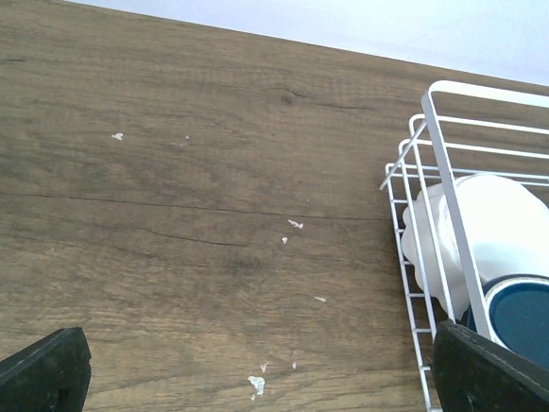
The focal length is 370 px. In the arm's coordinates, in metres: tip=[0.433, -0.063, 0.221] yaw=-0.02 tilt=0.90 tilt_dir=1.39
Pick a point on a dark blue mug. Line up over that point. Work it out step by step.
Dark blue mug: pixel (522, 300)
Spot straight below the gripper: (205, 376)
Gap right in the image ~ 0.197 m
Gap up in the image ~ 0.042 m
Image right, in the arm's axes = (cos(yaw), sin(yaw)) = (cos(-0.02), sin(-0.02)) = (1.000, -0.020)
Image up, in the arm's axes = (-sin(yaw), cos(yaw)) = (0.020, 1.000)
Move = gap right * image right + gap up * image up = 0.197 * (1.000, -0.020) + 0.042 * (0.020, 1.000) = (0.198, 0.038) m
New position = tip + move = (0.433, -0.063) + (0.198, 0.038) = (0.631, -0.025) m
Length of the move = sqrt(0.198**2 + 0.038**2) = 0.202 m
Lined up before the move (within 0.02 m)? 0.202 >= 0.02, so no
